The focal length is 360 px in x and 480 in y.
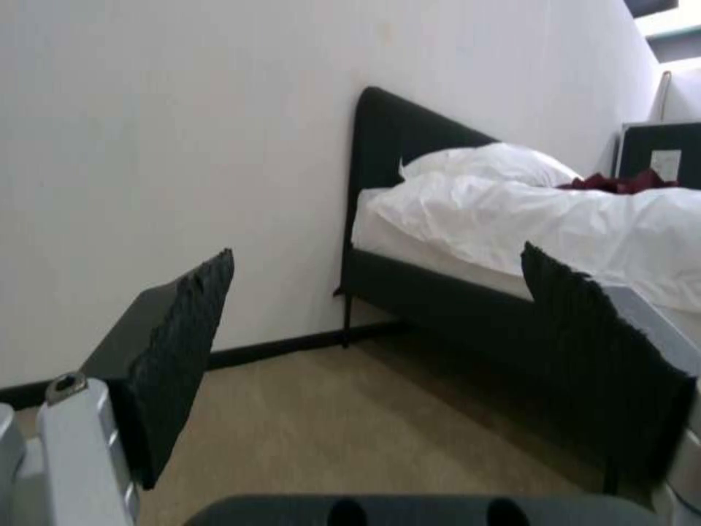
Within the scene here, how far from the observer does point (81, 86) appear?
2.898 feet

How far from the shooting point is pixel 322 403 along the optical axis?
108.9 cm

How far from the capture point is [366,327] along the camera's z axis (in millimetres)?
1625

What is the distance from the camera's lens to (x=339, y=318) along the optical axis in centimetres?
153.0

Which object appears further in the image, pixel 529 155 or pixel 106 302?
pixel 529 155

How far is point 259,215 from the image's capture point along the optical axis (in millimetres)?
1236

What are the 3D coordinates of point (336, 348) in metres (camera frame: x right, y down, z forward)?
(-0.062, 0.268, 1.479)

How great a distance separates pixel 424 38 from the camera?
1640 mm

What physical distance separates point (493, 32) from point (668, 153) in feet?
8.005

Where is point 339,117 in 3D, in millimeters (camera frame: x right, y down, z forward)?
(-50, -428, 1396)

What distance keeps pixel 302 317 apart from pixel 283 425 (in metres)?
0.470

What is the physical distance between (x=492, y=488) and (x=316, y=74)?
3.724ft

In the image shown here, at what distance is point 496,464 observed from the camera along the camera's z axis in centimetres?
91.5

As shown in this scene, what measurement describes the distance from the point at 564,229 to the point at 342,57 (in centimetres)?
92.6

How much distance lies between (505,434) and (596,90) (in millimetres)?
3067

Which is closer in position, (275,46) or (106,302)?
(106,302)

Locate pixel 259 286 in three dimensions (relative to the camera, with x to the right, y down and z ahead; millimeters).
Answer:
(-330, 63, 1270)

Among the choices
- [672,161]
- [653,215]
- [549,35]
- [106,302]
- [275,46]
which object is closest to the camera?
[653,215]

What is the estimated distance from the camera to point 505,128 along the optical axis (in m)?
2.185

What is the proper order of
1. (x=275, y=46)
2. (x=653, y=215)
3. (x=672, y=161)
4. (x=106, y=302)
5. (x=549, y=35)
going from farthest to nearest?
1. (x=672, y=161)
2. (x=549, y=35)
3. (x=275, y=46)
4. (x=106, y=302)
5. (x=653, y=215)

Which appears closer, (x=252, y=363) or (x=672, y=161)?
(x=252, y=363)

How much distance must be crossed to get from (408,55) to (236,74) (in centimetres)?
81.6

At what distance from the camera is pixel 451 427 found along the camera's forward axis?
1050 millimetres
